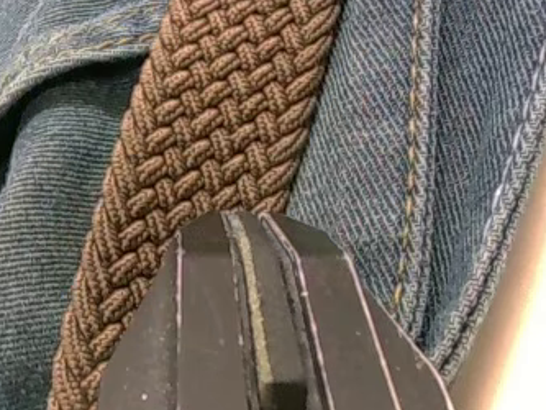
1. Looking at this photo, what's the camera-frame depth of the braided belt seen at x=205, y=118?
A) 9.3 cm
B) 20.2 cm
A) 9.3 cm
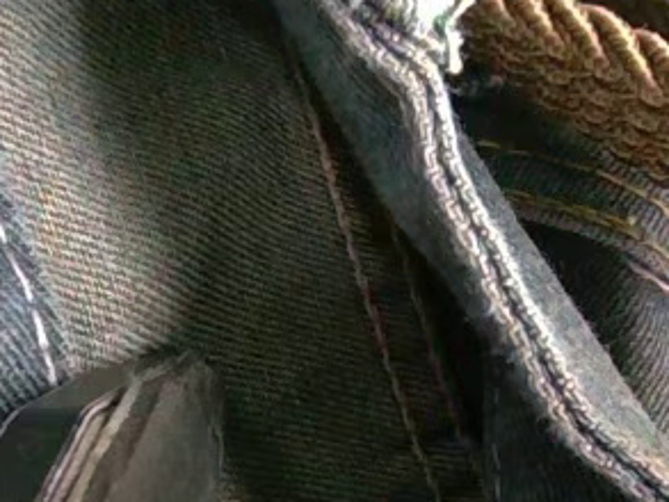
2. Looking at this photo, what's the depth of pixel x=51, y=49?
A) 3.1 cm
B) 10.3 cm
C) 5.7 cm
B) 10.3 cm
